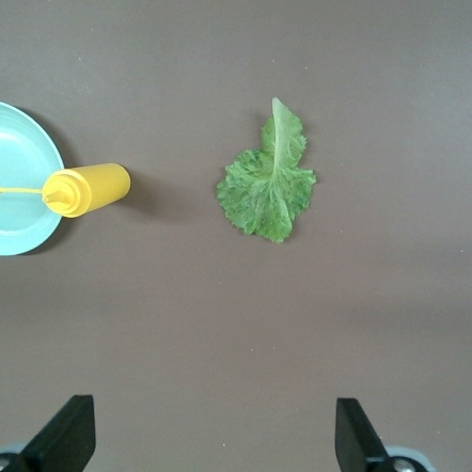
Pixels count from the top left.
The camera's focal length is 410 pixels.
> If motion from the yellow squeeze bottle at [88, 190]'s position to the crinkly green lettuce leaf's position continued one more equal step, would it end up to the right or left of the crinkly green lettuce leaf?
Right
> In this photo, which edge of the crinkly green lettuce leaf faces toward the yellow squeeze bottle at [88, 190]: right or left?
Left
